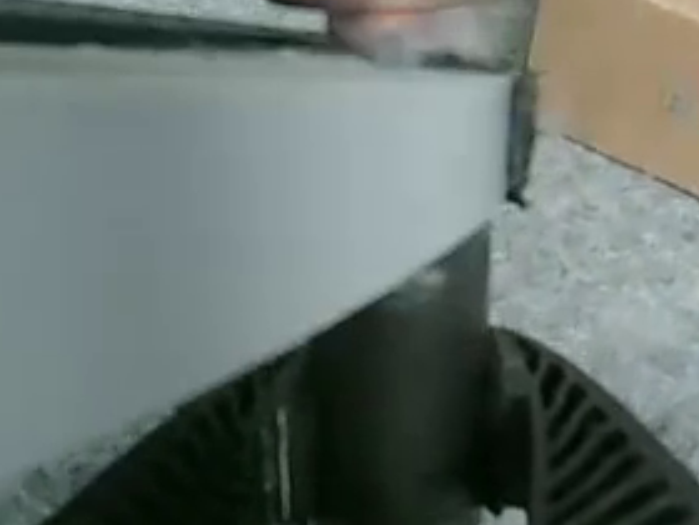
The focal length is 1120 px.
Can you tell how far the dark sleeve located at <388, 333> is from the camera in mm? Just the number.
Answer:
109
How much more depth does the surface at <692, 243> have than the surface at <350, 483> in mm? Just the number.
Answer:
124
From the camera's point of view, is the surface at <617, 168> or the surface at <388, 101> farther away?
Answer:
surface at <617, 168>
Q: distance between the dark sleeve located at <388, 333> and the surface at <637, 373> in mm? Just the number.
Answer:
125
